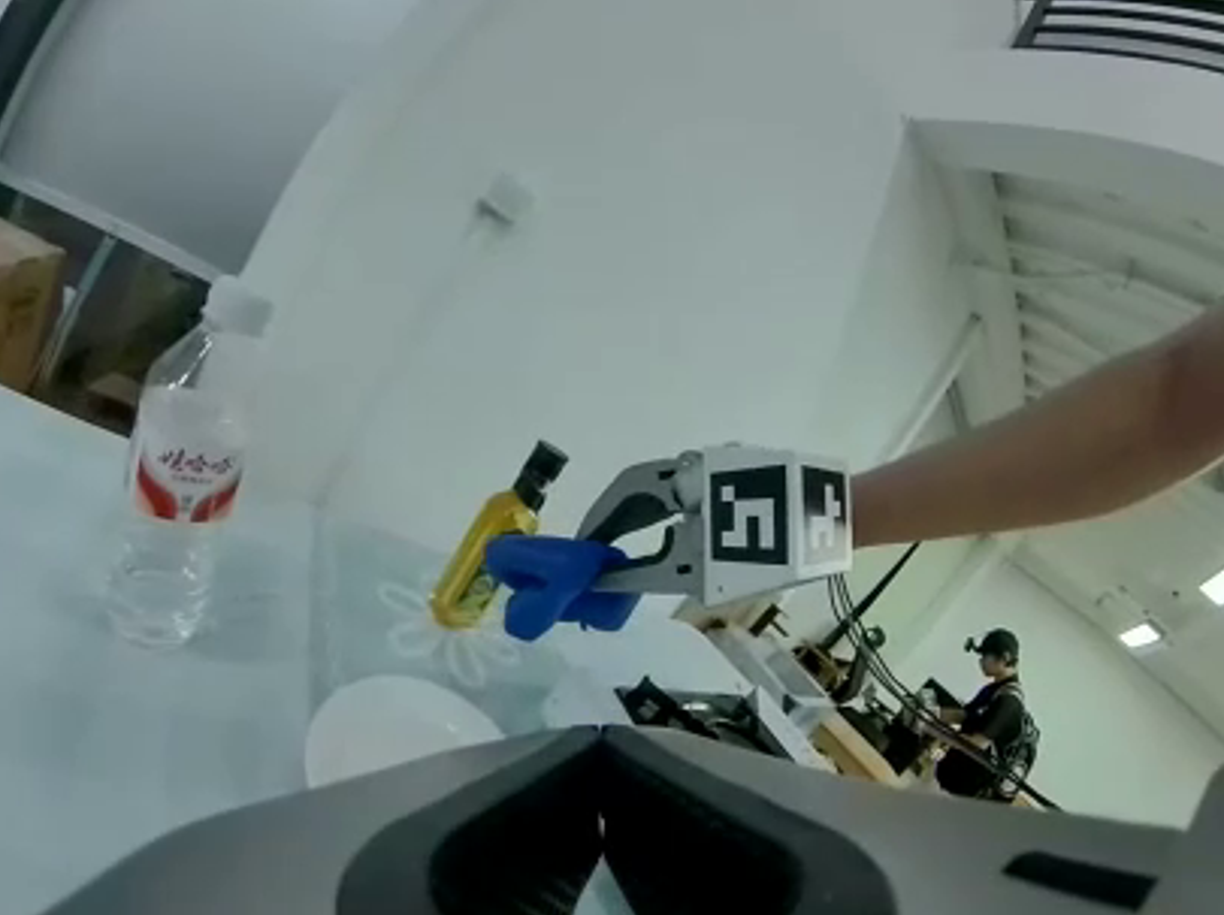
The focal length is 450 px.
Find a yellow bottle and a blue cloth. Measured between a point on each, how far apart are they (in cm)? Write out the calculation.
Yellow bottle: pixel (463, 593), depth ≈ 42.1 cm
Blue cloth: pixel (551, 572), depth ≈ 32.2 cm
Gap across the image ≈ 10.1 cm
Depth gap = 42.1 − 32.2 = 9.9 cm
Straight-line distance = √(gap across the image² + depth gap²) = √(10.1² + 9.9²) = 14.1 cm
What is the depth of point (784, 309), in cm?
126.2
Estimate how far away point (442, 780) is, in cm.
7.4
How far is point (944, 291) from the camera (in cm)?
157.8
